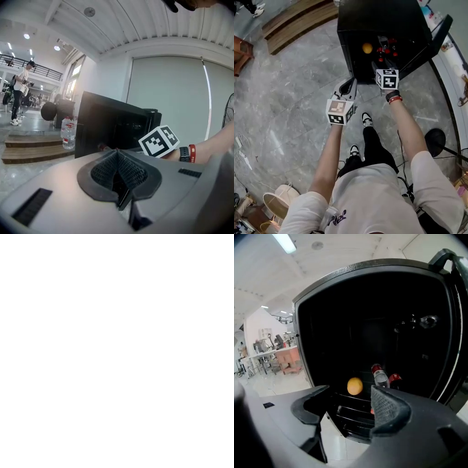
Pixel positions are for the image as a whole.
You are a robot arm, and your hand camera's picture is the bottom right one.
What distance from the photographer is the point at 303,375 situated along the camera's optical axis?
1677mm

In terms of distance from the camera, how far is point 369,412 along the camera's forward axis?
0.826 ft

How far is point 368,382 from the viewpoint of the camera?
1.501ft

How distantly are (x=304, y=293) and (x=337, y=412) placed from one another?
536mm

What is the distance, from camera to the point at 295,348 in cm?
174.0

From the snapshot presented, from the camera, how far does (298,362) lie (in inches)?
72.17

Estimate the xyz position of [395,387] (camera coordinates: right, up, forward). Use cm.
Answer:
(18.1, -14.7, 23.5)

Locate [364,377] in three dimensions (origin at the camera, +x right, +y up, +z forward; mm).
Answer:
(96, -188, 475)

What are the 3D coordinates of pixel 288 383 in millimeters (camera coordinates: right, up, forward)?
(-1697, -881, 1378)

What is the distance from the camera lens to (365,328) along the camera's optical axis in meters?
0.41

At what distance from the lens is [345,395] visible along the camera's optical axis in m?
0.29

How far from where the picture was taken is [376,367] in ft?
1.25

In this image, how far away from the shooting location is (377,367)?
1.268ft
